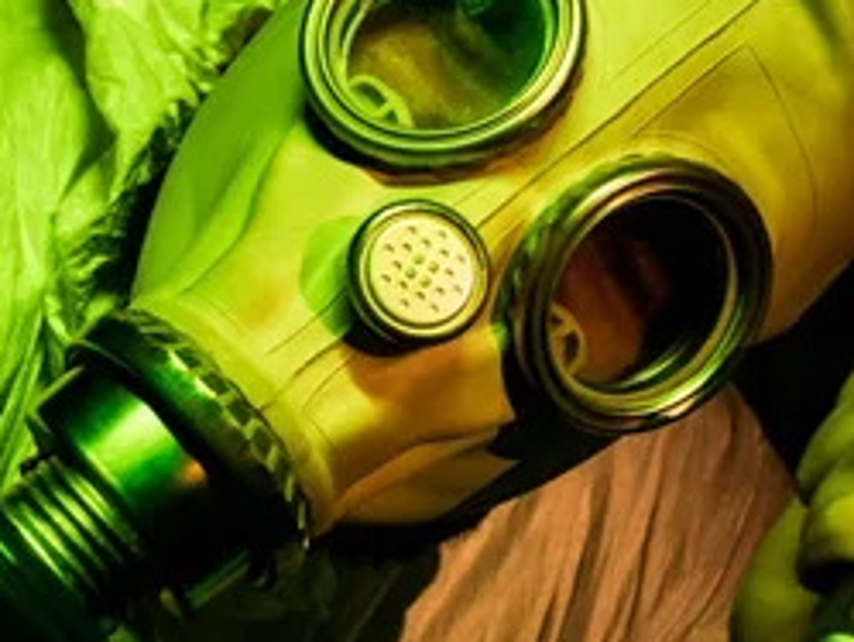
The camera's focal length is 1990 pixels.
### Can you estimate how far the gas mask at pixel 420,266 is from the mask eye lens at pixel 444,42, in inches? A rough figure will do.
3

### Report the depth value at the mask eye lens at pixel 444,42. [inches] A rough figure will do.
22

